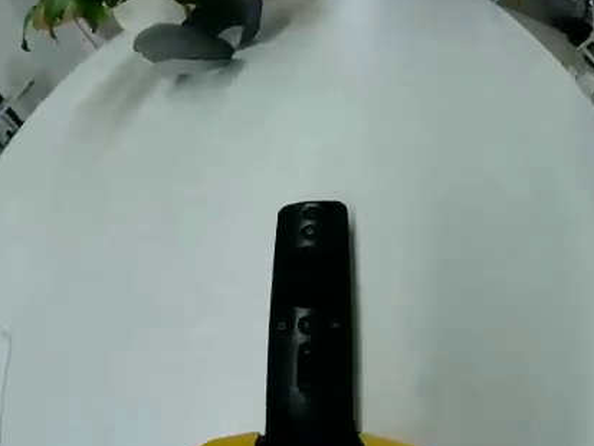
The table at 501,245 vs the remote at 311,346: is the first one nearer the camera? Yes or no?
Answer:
No.
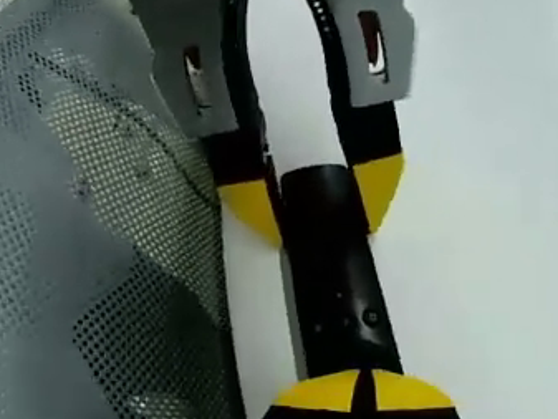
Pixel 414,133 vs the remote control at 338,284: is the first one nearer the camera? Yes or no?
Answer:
No.
